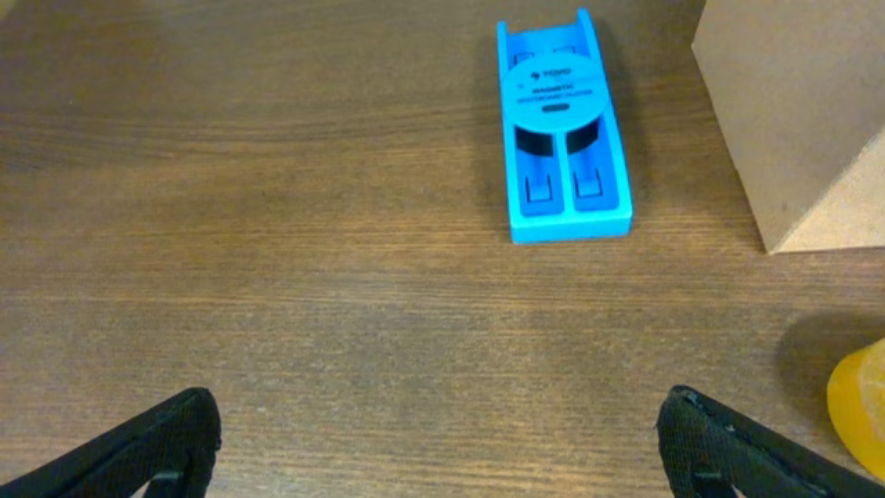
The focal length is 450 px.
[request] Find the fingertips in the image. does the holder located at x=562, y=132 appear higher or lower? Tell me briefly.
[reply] The holder located at x=562, y=132 is higher in the image.
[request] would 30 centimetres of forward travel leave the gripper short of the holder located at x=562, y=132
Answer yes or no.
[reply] No.
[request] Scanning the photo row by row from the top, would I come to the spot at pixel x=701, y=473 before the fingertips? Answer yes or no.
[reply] No.
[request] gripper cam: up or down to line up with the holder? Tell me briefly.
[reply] Shift up.
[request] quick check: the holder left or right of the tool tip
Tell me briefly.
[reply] right
